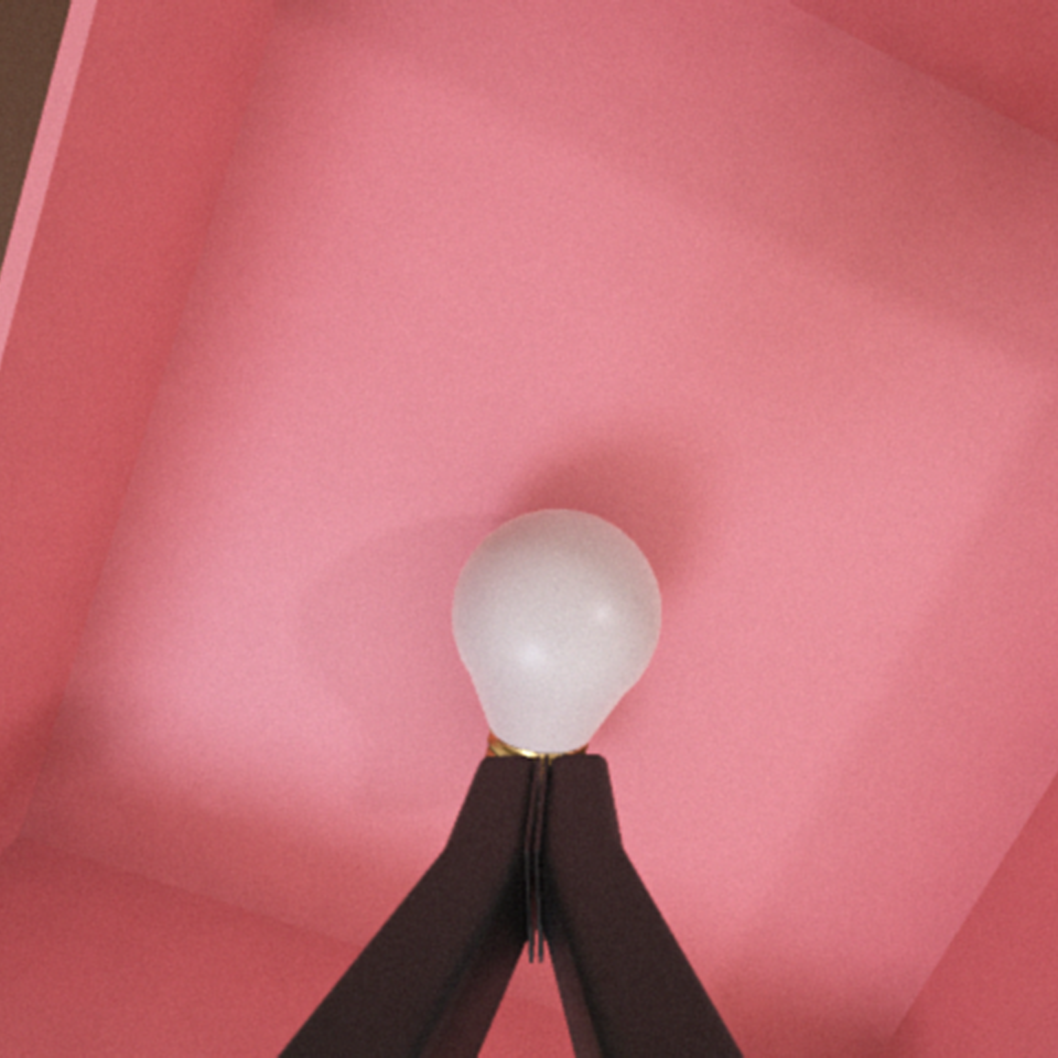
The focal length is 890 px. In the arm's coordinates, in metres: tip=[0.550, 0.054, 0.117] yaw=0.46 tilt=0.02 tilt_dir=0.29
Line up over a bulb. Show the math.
Bulb: at (554, 629)
Going straight down, the gripper lands at: (553, 670)
Error right in the picture ~ 0.000 m
Error up in the picture ~ 0.010 m
Picture right, in the arm's axes = (cos(yaw), sin(yaw)) = (cos(0.46), sin(0.46)) = (0.896, 0.444)
Picture up, in the arm's axes = (-sin(yaw), cos(yaw)) = (-0.444, 0.896)
Move = error right * picture right + error up * picture up = 0.000 * (0.896, 0.444) + 0.010 * (-0.444, 0.896) = (-0.004, 0.009) m
New position = tip + move = (0.550, 0.054) + (-0.004, 0.009) = (0.546, 0.063) m
Distance to move = sqrt((-0.004)**2 + 0.009**2) = 0.010 m
Lined up already (within 0.02 m)? 0.010 < 0.02, so yes
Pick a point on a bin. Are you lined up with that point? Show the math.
Bin: at (704, 333)
Going straight down, the gripper lands at: (553, 670)
Error right in the picture ~ 0.039 m
Error up in the picture ~ 0.069 m
Picture right, in the arm's axes = (cos(yaw), sin(yaw)) = (cos(0.46), sin(0.46)) = (0.896, 0.444)
Picture up, in the arm's axes = (-sin(yaw), cos(yaw)) = (-0.444, 0.896)
Move = error right * picture right + error up * picture up = 0.039 * (0.896, 0.444) + 0.069 * (-0.444, 0.896) = (0.004, 0.079) m
New position = tip + move = (0.550, 0.054) + (0.004, 0.079) = (0.554, 0.133) m
Distance to move = sqrt(0.004**2 + 0.079**2) = 0.079 m
Lined up (within 0.02 m)? 0.079 >= 0.02, so no
